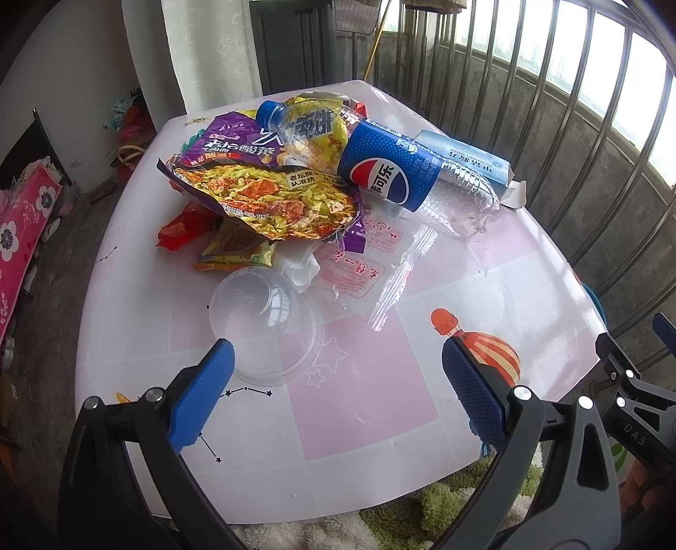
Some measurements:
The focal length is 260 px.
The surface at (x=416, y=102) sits 137.3 cm from the camera.
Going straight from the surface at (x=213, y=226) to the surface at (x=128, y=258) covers 12.3 cm.
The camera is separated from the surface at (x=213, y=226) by 26.1 cm.
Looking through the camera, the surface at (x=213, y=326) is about 19.5 cm away.
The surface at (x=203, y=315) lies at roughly 20.0 cm from the camera.
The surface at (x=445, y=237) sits 24.4 cm from the camera.
